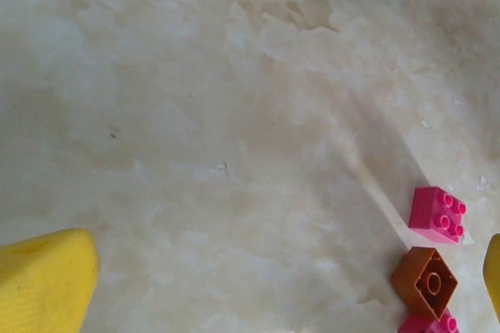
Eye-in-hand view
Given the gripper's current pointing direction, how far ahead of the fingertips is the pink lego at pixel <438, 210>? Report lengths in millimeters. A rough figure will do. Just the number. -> 142
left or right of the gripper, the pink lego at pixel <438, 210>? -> right
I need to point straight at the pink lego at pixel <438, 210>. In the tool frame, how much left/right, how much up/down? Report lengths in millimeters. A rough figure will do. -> right 102, down 108
